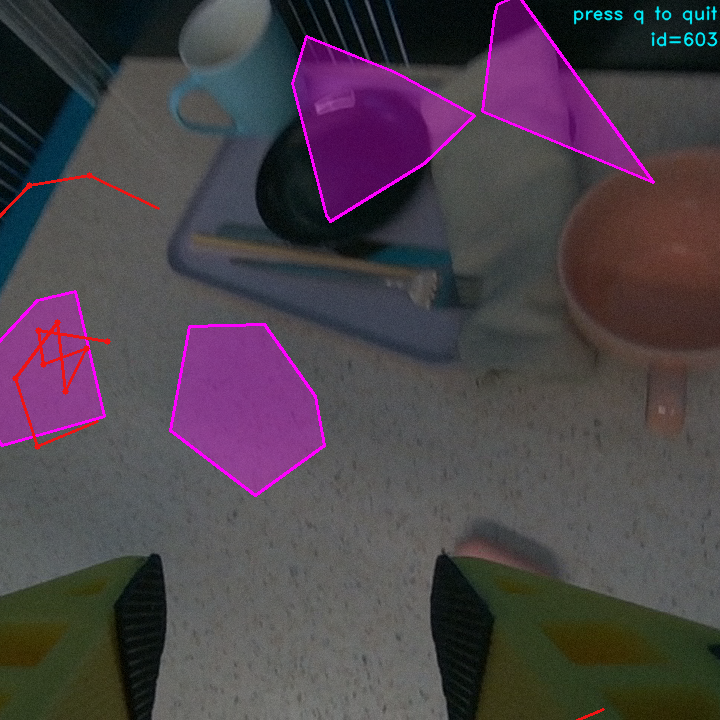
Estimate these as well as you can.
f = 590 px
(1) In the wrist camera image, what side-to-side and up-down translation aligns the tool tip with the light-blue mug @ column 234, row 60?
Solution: Left by 0.045 meters; up by 0.084 meters.
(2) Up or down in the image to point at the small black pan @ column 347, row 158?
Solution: Up.
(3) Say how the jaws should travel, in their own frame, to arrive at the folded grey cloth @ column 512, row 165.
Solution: Right by 0.150 meters; up by 0.018 meters; forward by 0.353 meters.
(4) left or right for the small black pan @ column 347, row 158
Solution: Right.
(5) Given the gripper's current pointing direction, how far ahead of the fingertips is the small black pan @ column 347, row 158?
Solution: 0.445 meters.
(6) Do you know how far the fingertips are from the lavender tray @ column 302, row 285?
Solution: 0.398 meters.
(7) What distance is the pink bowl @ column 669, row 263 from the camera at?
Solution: 0.354 meters.
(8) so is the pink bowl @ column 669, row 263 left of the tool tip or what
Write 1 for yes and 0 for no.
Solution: 0
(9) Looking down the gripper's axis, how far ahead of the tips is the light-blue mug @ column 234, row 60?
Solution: 0.440 meters.
